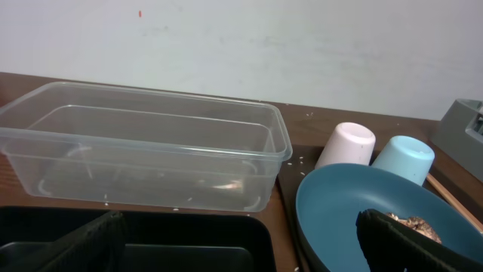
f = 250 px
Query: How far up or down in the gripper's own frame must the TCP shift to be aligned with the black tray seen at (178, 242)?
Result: 140 millimetres down
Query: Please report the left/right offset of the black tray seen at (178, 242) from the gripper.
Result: 67 millimetres left
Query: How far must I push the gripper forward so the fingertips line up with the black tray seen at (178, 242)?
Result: Roughly 110 millimetres
